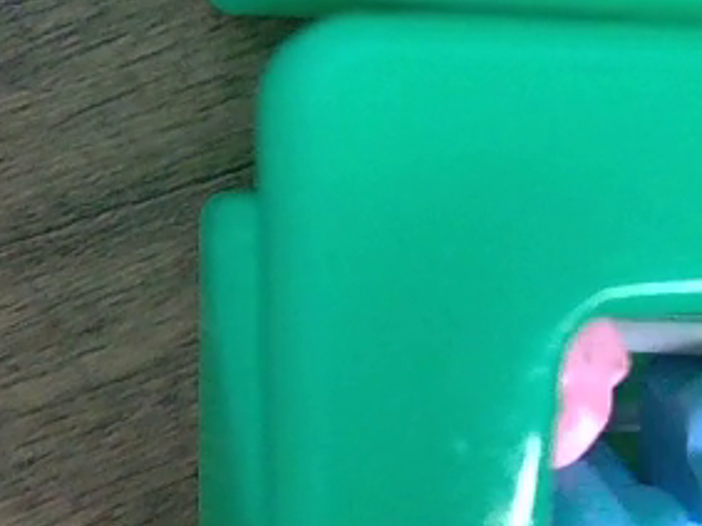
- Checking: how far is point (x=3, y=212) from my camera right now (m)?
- The camera is 0.102 metres from point (x=3, y=212).
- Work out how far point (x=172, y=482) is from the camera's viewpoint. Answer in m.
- The camera is 0.111 metres from point (x=172, y=482).
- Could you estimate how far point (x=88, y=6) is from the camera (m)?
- I'd say 0.102 metres.
